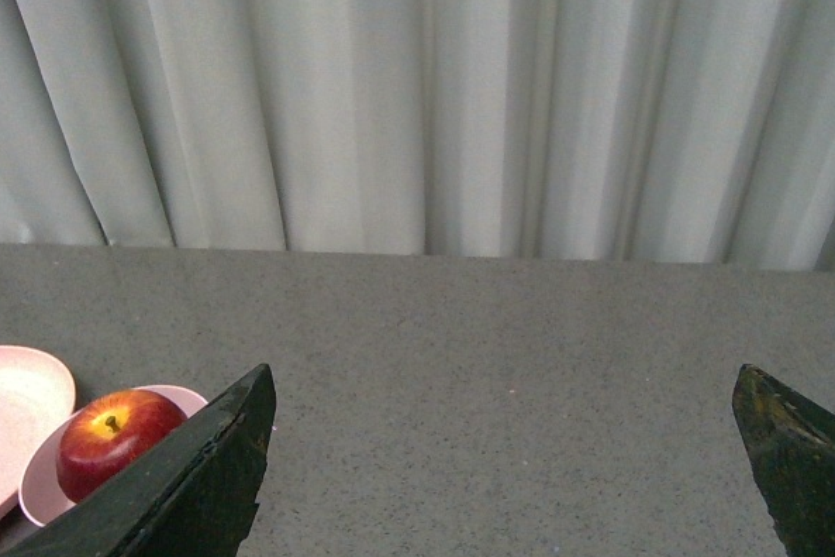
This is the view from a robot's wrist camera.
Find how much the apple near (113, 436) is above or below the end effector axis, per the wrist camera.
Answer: Down: 20.2 cm.
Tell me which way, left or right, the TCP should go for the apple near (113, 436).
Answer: Left.
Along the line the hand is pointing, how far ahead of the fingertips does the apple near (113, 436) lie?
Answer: 16.5 cm.
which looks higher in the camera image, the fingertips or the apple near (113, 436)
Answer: The fingertips.
